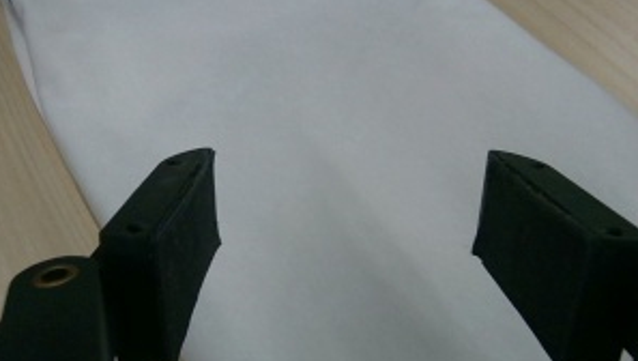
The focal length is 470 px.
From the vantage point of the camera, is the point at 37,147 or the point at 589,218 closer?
the point at 589,218

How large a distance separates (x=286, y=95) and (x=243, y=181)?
41 mm

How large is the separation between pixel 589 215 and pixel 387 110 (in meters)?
0.120

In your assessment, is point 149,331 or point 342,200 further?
point 342,200

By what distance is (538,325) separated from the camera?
0.081m

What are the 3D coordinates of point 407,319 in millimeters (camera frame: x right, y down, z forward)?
(28, 45, 156)

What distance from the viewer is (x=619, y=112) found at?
192mm

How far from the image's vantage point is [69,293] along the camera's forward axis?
0.061m

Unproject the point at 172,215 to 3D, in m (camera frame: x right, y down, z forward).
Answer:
(-0.023, 0.006, 0.074)

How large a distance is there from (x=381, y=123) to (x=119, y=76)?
0.363 feet

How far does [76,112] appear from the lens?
0.600 ft

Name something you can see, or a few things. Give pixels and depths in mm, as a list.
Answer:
- cloth [312,87]: 190 mm

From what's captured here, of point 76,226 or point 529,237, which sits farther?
point 76,226

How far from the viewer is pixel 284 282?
15.9 centimetres

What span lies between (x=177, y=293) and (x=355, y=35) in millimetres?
155

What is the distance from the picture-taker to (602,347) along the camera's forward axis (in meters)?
0.073

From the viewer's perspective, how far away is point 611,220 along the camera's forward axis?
7.2cm

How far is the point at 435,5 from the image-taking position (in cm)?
21.0
